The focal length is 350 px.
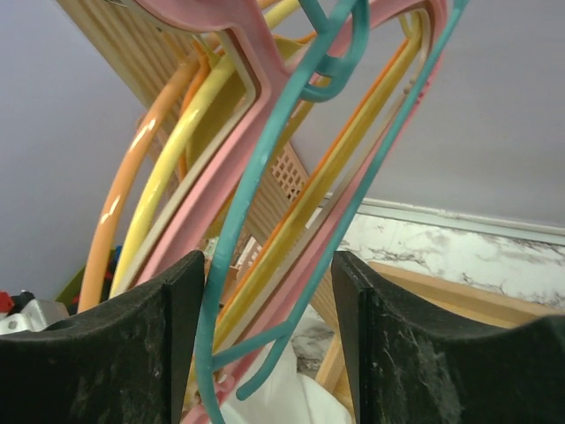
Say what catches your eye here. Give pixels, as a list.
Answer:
- teal hanger (219, 271)

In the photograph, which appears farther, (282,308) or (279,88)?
(282,308)

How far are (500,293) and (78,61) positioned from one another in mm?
848

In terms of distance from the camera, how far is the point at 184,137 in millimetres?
161

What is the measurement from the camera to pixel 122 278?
0.150m

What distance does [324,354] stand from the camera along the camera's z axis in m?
0.564

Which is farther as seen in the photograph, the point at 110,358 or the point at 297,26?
the point at 297,26

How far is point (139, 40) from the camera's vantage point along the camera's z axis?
0.620 feet

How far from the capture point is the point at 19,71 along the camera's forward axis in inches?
23.76

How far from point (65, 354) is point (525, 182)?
593 mm

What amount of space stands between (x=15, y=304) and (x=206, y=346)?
204 mm

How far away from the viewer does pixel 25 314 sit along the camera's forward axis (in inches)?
9.82

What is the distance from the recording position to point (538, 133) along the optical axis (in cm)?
43.1

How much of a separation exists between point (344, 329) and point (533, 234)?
55.0 centimetres

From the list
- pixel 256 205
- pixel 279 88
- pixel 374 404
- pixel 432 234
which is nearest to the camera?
pixel 374 404

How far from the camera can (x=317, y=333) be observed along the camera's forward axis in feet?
1.938

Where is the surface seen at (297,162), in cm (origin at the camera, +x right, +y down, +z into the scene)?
(2.7, -10.7, 72.1)

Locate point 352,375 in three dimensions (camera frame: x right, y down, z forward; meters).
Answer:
(0.023, 0.054, 0.115)
